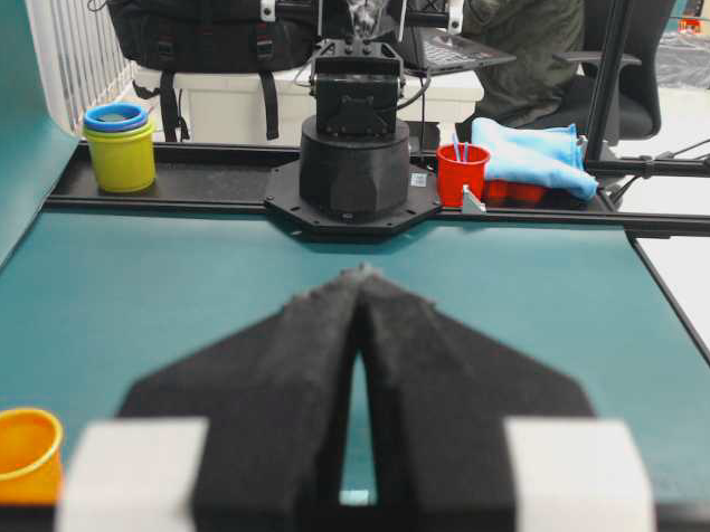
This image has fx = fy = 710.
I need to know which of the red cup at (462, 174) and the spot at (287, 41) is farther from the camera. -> the spot at (287, 41)
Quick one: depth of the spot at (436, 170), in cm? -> 93.5 centimetres
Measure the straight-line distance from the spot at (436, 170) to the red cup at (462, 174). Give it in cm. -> 10.7 centimetres
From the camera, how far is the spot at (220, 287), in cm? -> 69.1 centimetres
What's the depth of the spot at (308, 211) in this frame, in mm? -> 786 millimetres
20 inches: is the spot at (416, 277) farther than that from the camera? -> yes
